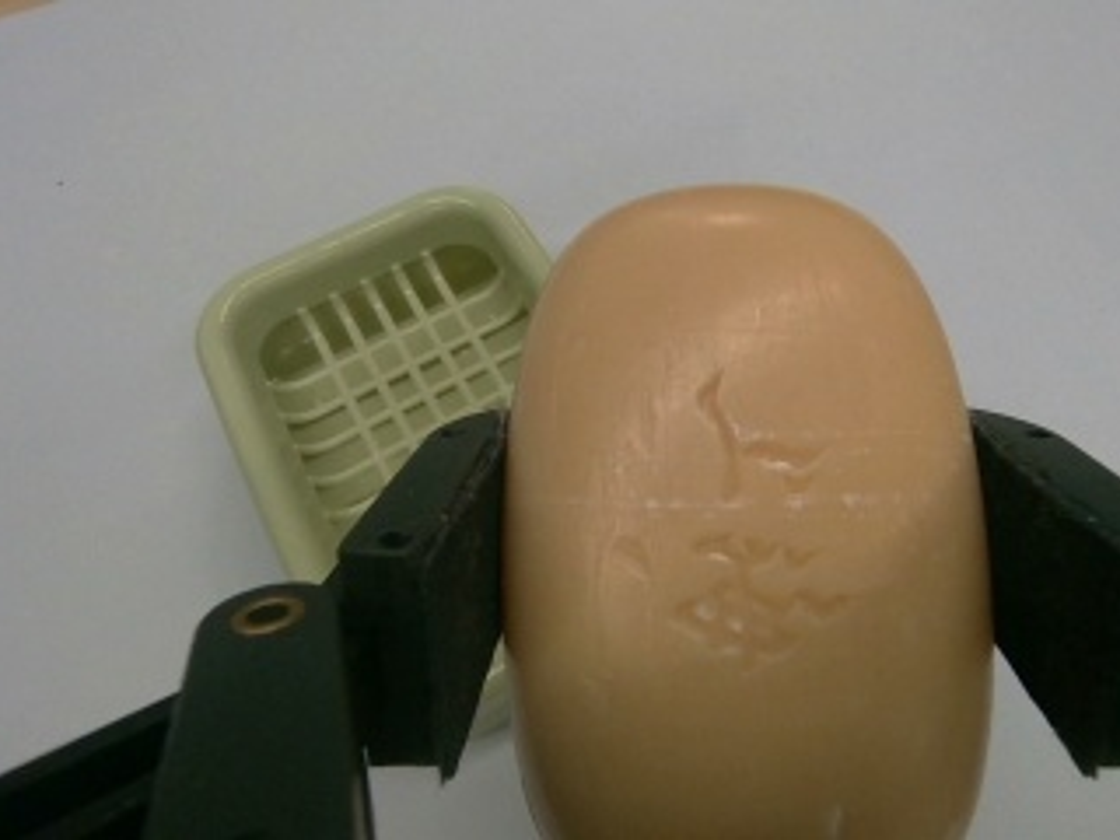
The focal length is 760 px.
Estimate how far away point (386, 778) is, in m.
0.17
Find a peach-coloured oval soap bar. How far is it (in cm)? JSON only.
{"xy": [750, 572], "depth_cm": 7.3}
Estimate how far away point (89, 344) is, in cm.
21.5
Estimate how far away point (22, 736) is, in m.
0.17
